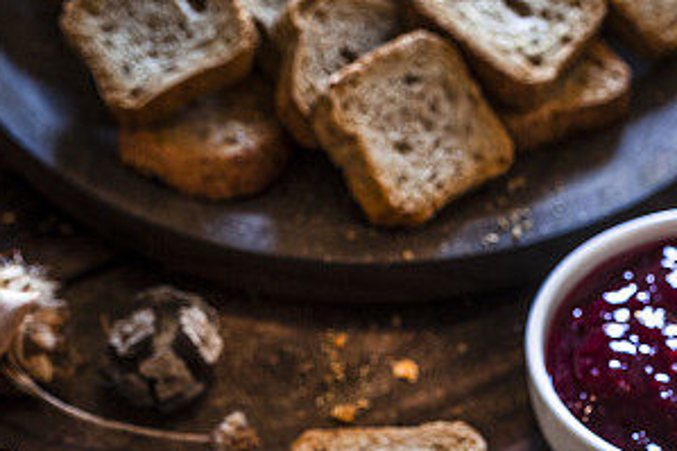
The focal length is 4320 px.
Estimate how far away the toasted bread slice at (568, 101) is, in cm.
128.4
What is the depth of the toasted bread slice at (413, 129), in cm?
126.8
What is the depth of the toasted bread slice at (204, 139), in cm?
127.1
